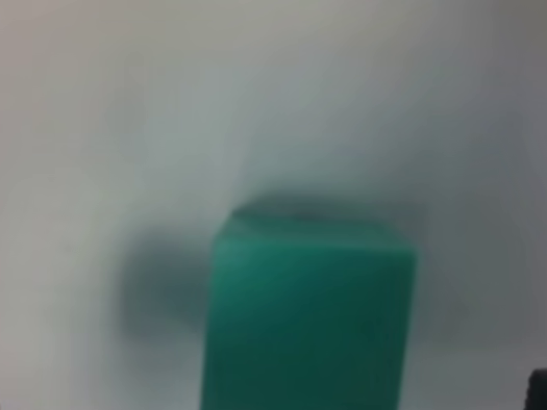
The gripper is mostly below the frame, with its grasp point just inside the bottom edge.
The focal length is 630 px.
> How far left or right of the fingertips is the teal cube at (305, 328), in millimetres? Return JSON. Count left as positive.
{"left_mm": -11}
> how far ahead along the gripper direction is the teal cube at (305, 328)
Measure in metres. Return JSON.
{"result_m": 0.007}
